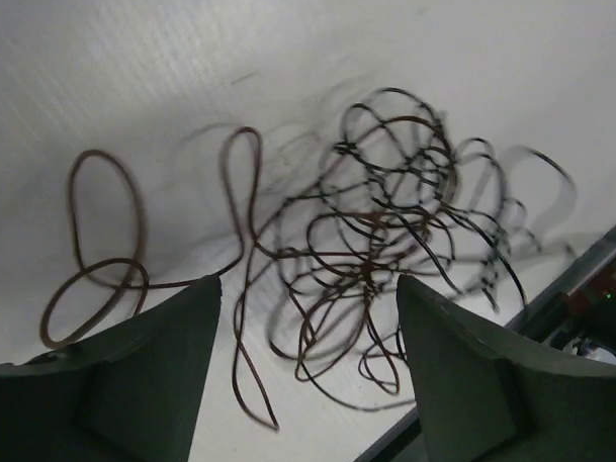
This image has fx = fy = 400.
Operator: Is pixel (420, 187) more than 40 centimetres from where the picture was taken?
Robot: no
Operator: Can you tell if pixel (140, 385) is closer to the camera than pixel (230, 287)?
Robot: yes
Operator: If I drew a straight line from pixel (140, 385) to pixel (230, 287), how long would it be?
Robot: 8.9 centimetres
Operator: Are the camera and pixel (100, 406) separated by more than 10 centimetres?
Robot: no
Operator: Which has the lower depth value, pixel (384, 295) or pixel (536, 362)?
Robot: pixel (536, 362)
